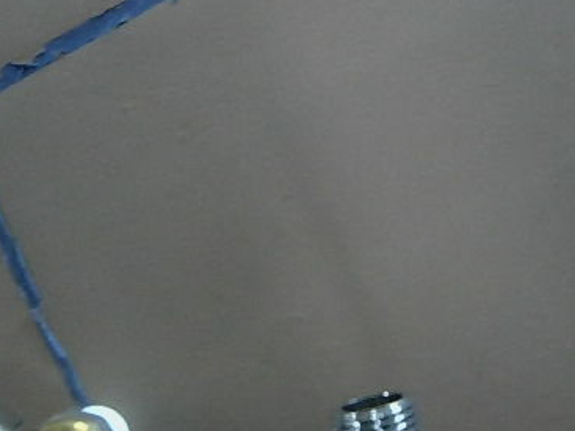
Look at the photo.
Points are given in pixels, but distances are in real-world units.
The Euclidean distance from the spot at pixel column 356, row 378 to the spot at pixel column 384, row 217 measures 7.4 cm.
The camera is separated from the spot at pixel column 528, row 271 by 31.9 cm.
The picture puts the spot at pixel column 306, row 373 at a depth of 33.5 cm.
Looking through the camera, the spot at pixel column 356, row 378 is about 33.2 cm away.
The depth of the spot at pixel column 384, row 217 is 32.8 cm.
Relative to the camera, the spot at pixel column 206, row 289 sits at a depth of 34.1 cm.
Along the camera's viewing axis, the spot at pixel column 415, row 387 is 32.8 cm out.
